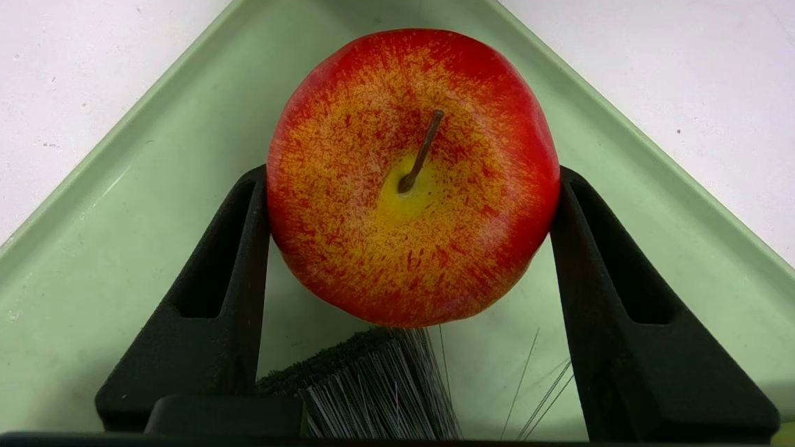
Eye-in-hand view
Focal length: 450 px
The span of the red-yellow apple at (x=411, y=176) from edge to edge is 0.07 m.
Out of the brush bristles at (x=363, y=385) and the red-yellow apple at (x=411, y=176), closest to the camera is the red-yellow apple.
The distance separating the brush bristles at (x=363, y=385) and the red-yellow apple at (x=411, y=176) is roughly 0.07 m.
